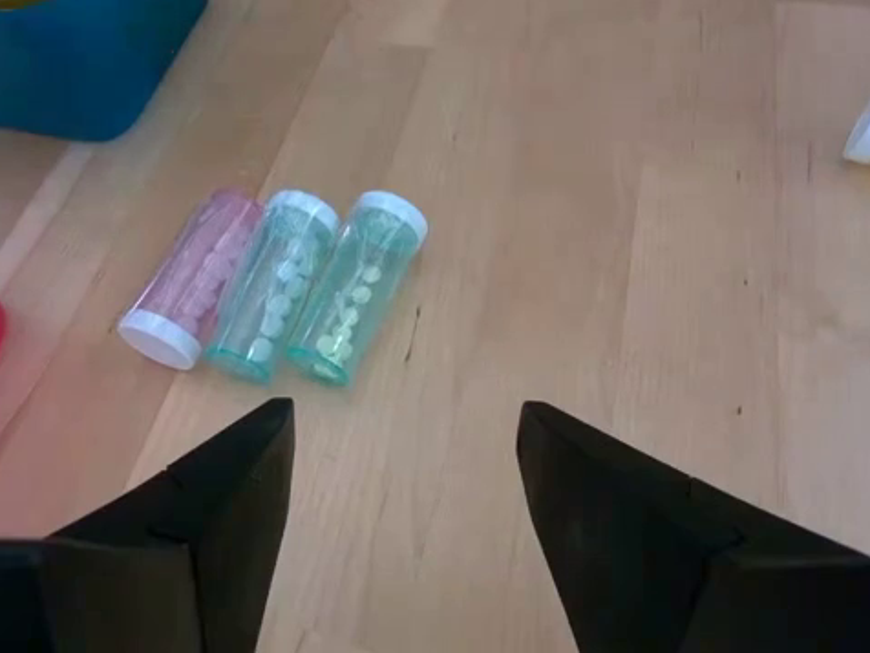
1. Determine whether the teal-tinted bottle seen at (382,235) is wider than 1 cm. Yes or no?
Yes
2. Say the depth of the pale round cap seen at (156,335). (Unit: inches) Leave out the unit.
7.3
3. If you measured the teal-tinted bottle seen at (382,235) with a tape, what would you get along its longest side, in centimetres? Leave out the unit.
6.5
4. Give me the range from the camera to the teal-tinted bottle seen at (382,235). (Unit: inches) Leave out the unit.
7.8
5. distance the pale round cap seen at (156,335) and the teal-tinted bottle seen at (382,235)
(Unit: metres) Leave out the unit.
0.080
